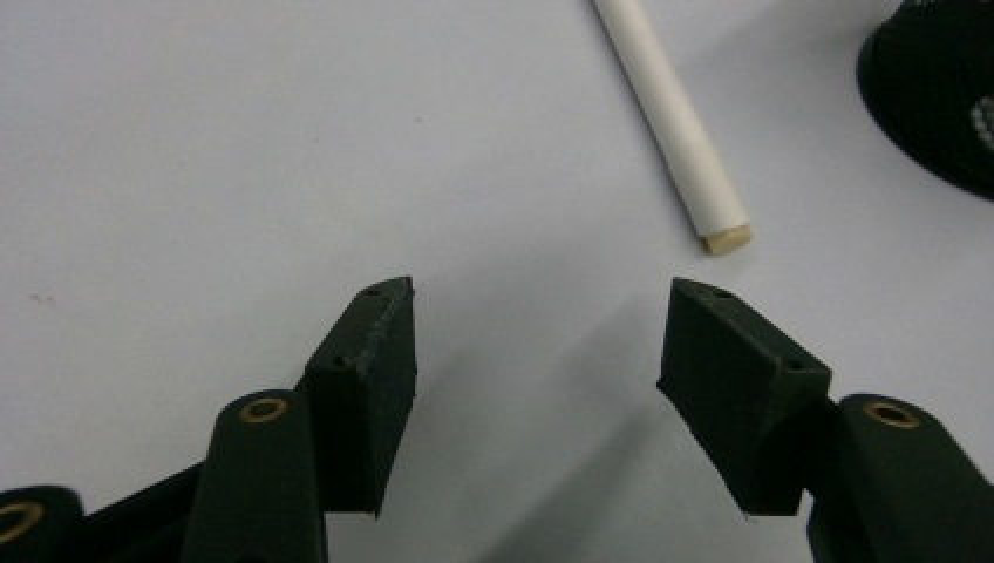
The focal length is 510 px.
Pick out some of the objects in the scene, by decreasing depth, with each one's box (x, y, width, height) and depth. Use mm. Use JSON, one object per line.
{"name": "black mesh object", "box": [858, 0, 136, 199], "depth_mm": 153}
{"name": "white marker", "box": [593, 0, 160, 253], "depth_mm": 129}

